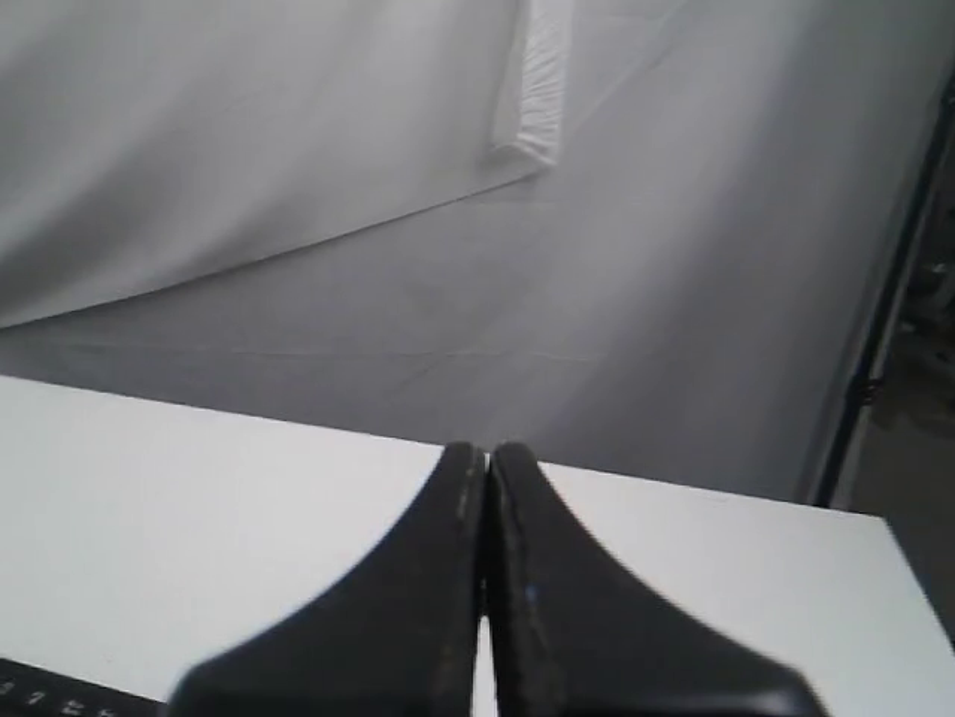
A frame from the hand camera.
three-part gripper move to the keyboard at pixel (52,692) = Left 23.6cm / down 26.2cm / forward 22.0cm
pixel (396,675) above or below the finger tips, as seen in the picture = Below
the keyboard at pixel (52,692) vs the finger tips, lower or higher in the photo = Lower
